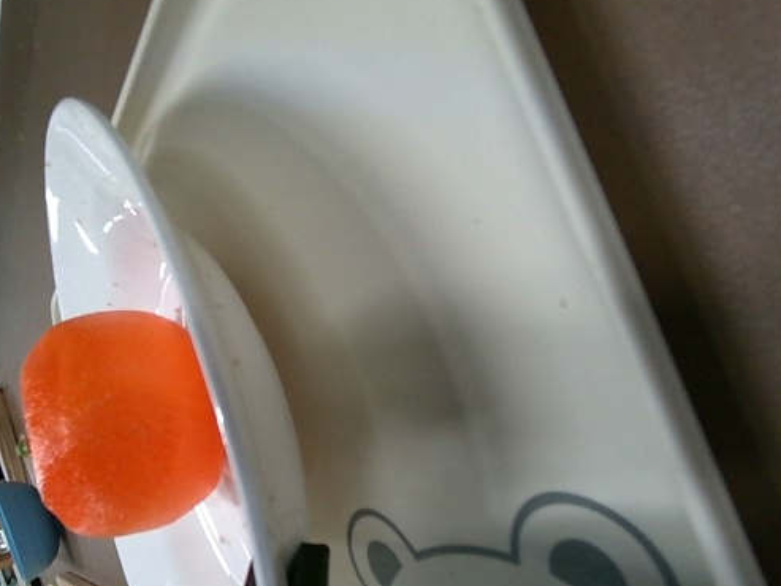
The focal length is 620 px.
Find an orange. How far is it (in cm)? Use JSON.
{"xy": [125, 439], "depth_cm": 16.4}
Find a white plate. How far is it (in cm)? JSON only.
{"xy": [121, 257], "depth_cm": 22.4}
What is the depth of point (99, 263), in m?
0.236
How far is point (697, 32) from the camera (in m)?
0.080
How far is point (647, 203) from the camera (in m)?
0.092
